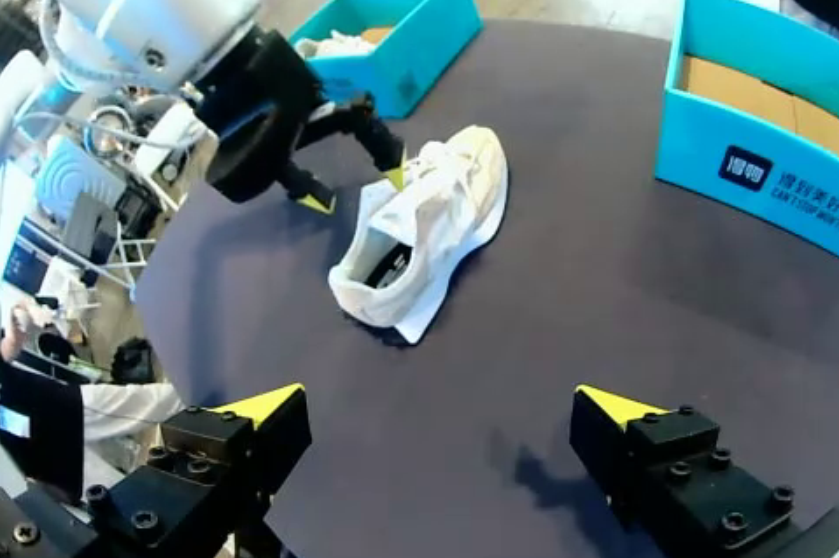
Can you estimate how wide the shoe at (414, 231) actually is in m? Side to side, the width of the shoe at (414, 231) is about 0.132 m.
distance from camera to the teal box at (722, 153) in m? The depth of the teal box at (722, 153) is 0.290 m.
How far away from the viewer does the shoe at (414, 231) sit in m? The depth of the shoe at (414, 231) is 0.360 m.
